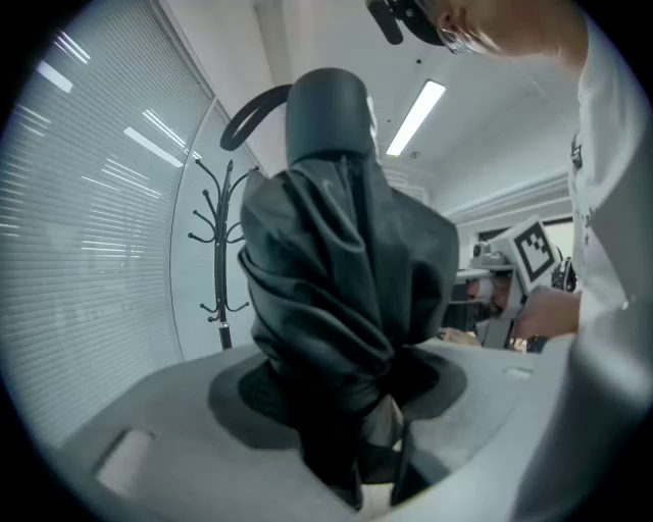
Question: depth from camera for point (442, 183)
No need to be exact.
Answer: That's 3.1 metres.

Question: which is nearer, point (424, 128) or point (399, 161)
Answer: That's point (424, 128).

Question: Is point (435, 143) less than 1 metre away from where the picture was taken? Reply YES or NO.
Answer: NO.

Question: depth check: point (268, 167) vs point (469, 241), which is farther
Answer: That would be point (469, 241).

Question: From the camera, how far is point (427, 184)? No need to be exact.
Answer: I'd estimate 3.4 metres.

